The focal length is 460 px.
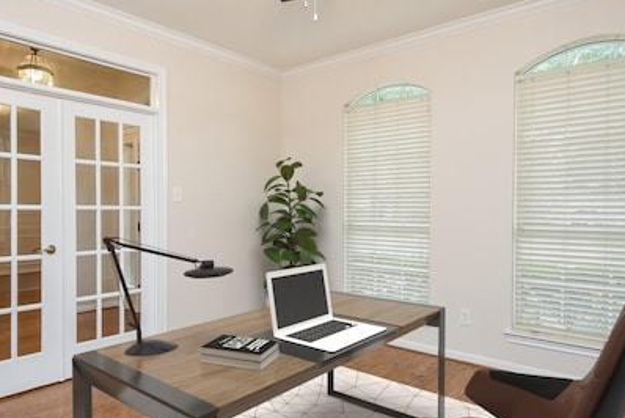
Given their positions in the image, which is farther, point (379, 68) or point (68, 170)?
point (379, 68)

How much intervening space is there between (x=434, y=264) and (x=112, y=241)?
9.14 feet

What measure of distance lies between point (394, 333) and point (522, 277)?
184 cm

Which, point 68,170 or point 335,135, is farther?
point 335,135

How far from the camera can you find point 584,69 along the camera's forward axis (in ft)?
10.6

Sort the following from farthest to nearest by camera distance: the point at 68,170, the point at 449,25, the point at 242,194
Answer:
the point at 242,194 → the point at 449,25 → the point at 68,170

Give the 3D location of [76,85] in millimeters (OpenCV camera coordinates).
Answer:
(-1684, -875, 3140)

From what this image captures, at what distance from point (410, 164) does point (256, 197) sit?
1521 millimetres

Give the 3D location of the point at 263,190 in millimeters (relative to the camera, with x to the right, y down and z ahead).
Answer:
(-514, -179, 4609)

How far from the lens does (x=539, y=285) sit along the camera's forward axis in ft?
11.1

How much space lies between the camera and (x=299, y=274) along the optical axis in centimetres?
206

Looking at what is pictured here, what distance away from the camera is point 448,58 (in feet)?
12.4

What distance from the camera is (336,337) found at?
187 cm

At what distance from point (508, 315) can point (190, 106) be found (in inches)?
119

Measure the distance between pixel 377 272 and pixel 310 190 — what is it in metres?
1.03

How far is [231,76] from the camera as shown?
4283 millimetres

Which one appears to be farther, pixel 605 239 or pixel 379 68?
pixel 379 68

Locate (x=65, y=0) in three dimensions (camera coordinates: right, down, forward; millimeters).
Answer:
(-1676, -1404, 2997)

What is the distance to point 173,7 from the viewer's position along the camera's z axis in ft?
10.6

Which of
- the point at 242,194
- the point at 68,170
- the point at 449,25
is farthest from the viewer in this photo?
the point at 242,194

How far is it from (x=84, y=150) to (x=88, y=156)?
5cm

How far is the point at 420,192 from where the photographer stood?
3.94 metres

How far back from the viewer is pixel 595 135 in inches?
126
